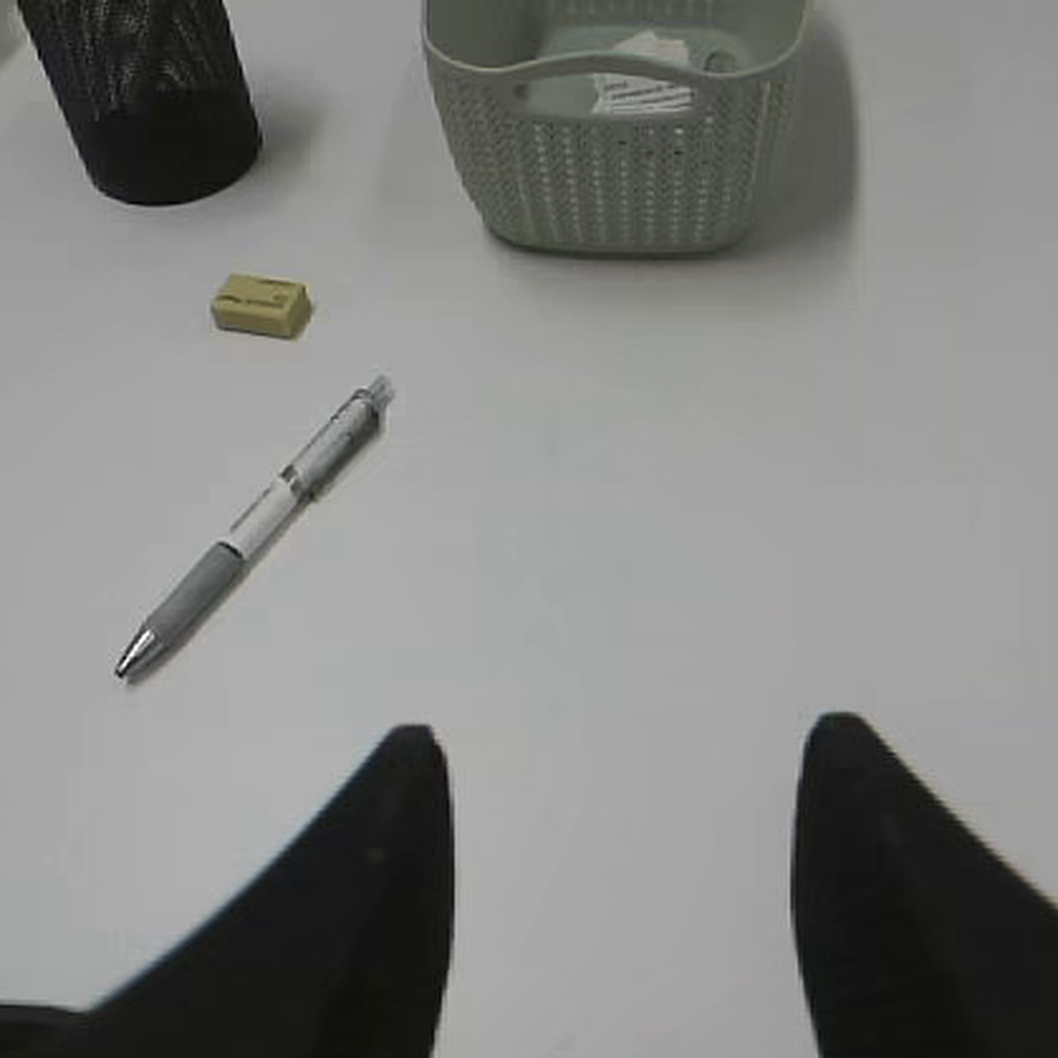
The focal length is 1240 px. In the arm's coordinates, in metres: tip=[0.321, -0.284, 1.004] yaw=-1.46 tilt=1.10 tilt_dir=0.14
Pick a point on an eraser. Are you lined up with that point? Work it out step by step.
Eraser: at (248, 304)
Where the gripper would land, going straight down: below the picture
Offset right in the picture ≈ -0.153 m
Offset up in the picture ≈ 0.330 m
Picture right, in the arm's axes = (cos(yaw), sin(yaw)) = (cos(-1.46), sin(-1.46)) = (0.111, -0.994)
Picture up, in the arm's axes = (-sin(yaw), cos(yaw)) = (0.994, 0.111)
Move = offset right * picture right + offset up * picture up = -0.153 * (0.111, -0.994) + 0.330 * (0.994, 0.111) = (0.311, 0.189) m
Target = tip + move = (0.321, -0.284) + (0.311, 0.189) = (0.632, -0.095) m
Length of the move = sqrt(0.311^2 + 0.189^2) = 0.364 m
Lined up (within 0.02 m)? 0.364 >= 0.02, so no
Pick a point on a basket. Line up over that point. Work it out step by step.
Basket: at (574, 162)
Where the gripper would land, going straight down: below the picture
Offset right in the picture ≈ -0.022 m
Offset up in the picture ≈ 0.360 m
Picture right, in the arm's axes = (cos(yaw), sin(yaw)) = (cos(-1.46), sin(-1.46)) = (0.111, -0.994)
Picture up, in the arm's axes = (-sin(yaw), cos(yaw)) = (0.994, 0.111)
Move = offset right * picture right + offset up * picture up = -0.022 * (0.111, -0.994) + 0.360 * (0.994, 0.111) = (0.355, 0.062) m
Target = tip + move = (0.321, -0.284) + (0.355, 0.062) = (0.676, -0.222) m
Length of the move = sqrt(0.355^2 + 0.062^2) = 0.360 m
Lined up before the move (within 0.02 m)? 0.360 >= 0.02, so no
